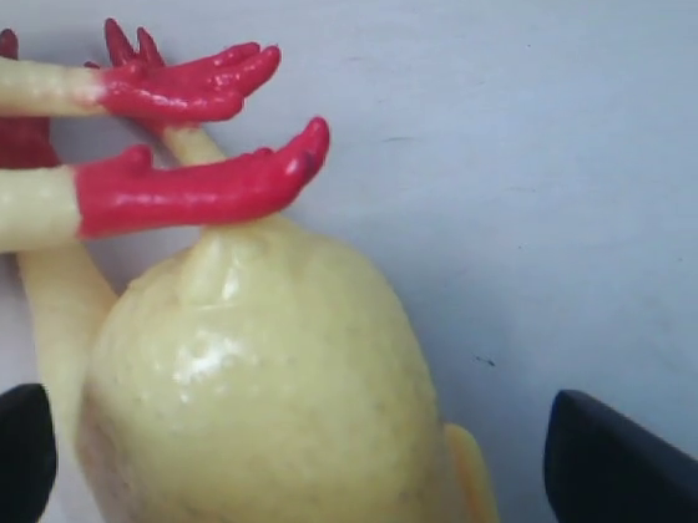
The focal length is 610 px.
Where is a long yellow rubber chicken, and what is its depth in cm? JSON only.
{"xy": [244, 402], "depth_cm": 11.6}
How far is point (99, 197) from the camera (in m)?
0.106
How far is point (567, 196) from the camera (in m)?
0.264
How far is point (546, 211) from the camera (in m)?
0.257
